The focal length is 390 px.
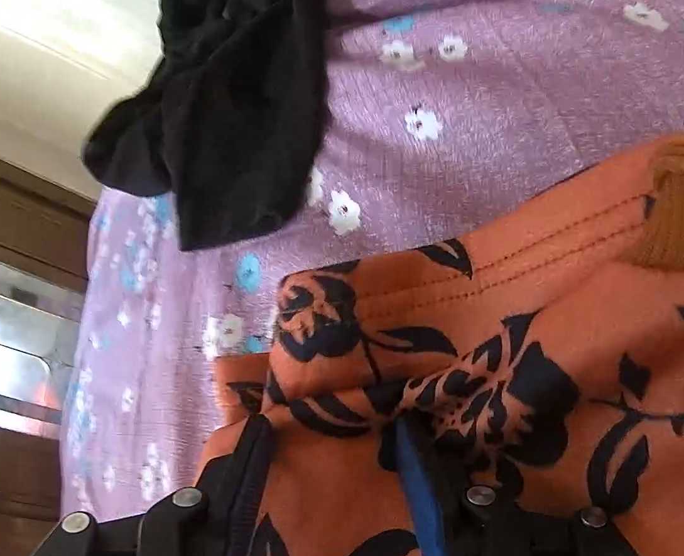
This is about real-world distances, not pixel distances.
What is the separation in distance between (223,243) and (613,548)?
0.853ft

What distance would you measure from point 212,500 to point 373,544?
0.140 feet

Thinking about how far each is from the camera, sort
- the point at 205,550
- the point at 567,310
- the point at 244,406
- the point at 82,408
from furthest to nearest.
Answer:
the point at 82,408 > the point at 244,406 > the point at 567,310 > the point at 205,550

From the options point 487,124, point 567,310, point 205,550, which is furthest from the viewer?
point 487,124

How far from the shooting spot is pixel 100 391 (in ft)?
1.113

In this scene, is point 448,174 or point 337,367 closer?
point 337,367

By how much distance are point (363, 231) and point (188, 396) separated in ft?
0.492

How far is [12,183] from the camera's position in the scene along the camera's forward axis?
652 mm

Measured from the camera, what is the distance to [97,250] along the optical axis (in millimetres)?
487

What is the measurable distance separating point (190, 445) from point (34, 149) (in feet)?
3.097

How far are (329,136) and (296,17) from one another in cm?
10.9

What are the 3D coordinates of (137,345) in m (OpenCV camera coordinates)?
(-0.181, 0.056, 0.303)

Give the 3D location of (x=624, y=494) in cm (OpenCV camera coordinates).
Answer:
(6.7, 4.8, 6.1)

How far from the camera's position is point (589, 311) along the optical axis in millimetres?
74

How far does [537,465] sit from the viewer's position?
0.078 metres

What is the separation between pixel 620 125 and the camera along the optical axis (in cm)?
11.7

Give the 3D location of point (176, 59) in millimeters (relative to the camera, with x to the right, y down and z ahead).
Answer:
(-164, -228, 322)

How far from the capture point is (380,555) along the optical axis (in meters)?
0.079

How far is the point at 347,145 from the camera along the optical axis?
0.700 feet

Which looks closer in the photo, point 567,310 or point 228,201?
point 567,310

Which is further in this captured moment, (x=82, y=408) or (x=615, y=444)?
(x=82, y=408)

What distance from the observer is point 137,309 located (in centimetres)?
32.6

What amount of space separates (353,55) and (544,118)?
140 millimetres
